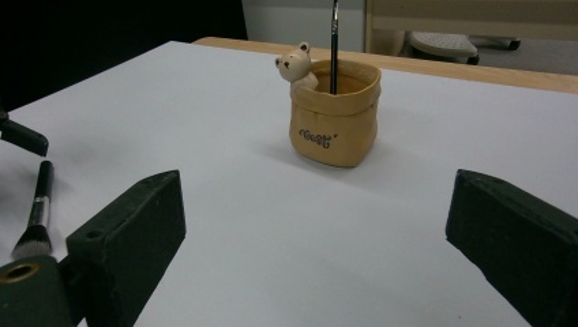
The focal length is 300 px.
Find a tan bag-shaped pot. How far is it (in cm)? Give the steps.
Location: (334, 119)
Opposite edges: (292, 109), (375, 115)
Span in pixels = sqrt((375 - 292)^2 + (115 - 109)^2) = 83 px
True span ≈ 7.2 cm
Distance from the camera = focal length * true span / span in pixels = 300 * 7.2 / 83 = 26.0 cm
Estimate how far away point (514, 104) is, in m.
0.320
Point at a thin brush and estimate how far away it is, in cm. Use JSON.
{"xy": [33, 245], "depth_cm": 23.6}
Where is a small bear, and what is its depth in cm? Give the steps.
Location: (293, 63)
Opposite edges: (280, 72), (309, 65)
Span in pixels = sqrt((309 - 280)^2 + (72 - 65)^2) = 30 px
True span ≈ 2.4 cm
Distance from the camera = focal length * true span / span in pixels = 300 * 2.4 / 30 = 24.0 cm
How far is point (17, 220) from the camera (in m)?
0.279
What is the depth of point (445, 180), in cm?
24.9
